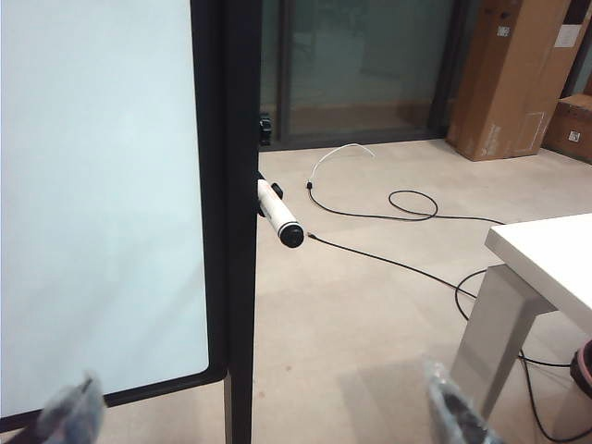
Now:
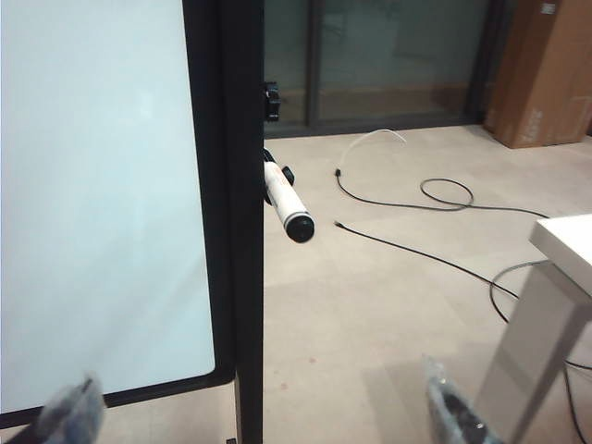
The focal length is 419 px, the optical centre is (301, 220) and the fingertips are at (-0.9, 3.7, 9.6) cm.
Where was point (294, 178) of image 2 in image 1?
[283, 192]
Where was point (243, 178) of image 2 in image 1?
[240, 194]
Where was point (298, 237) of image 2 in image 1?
[291, 243]
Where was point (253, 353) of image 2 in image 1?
[244, 352]
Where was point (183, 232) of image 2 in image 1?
[184, 243]
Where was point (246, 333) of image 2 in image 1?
[238, 333]
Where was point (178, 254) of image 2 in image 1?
[178, 264]
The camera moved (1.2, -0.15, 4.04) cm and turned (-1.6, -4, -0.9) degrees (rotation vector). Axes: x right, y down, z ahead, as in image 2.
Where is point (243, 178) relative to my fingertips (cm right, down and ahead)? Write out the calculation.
Match in image 1: (240, 194)
Lens distortion: small
With the camera's turn undone = (240, 194) rotated by (1.6, 4, 0.9) degrees = (270, 182)
Parallax in x = 270 − 243 = 27 px
Pixels from centre = 270 − 301 = -31 px
Depth = (focal length × move right − pixels from centre × move ahead) / parallax = (419 × 1.2 − (-31) × 4.04) / 27 = (502.8 − (-125.24)) / 27 = 628.04 / 27 = 23.3 cm
Right of the camera = (x − centre x) × depth / focal length = (243 − 301) × 23.3 / 419 = -3.2 cm
Down from the camera = (y − centre y) × depth / focal length = (178 − 220) × 23.3 / 419 = -2.3 cm
Offset = (right, down, depth) − fingertips = (-3.2, -2.3, 23.3) − (-0.9, 3.7, 9.6) = (-2.3, -6.0, 13.7) cm
Would the fingertips close on that exact spot? no
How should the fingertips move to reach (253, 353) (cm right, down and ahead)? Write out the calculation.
Match in image 1: (244, 352)
Lens distortion: small
With the camera's turn undone = (244, 352) rotated by (1.6, 4, 0.9) degrees = (272, 338)
Parallax in x = 272 − 253 = 19 px
Pixels from centre = 272 − 301 = -29 px
Depth = (focal length × move right − pixels from centre × move ahead) / parallax = (419 × 1.2 − (-29) × 4.04) / 19 = (502.8 − (-117.16)) / 19 = 619.96 / 19 = 32.6 cm
Right of the camera = (x − centre x) × depth / focal length = (253 − 301) × 32.6 / 419 = -3.7 cm
Down from the camera = (y − centre y) × depth / focal length = (353 − 220) × 32.6 / 419 = 10.3 cm
Offset = (right, down, depth) − fingertips = (-3.7, 10.3, 32.6) − (-0.9, 3.7, 9.6) = (-2.8, 6.6, 23.0) cm
Would the fingertips close on that exact spot? no
